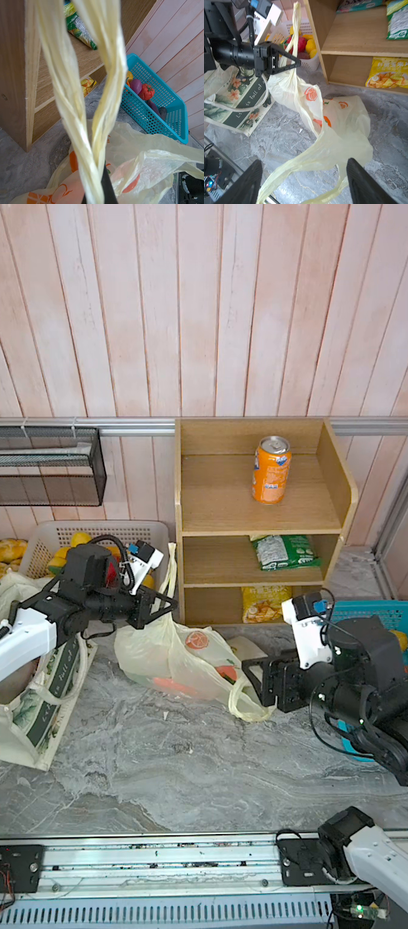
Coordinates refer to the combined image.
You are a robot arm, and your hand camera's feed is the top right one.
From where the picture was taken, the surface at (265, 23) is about 9 inches away.
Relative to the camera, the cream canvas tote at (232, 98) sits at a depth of 16 inches.
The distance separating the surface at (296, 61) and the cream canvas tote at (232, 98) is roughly 11 inches.
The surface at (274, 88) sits 13 inches from the camera.
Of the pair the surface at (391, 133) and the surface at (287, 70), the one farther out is the surface at (391, 133).
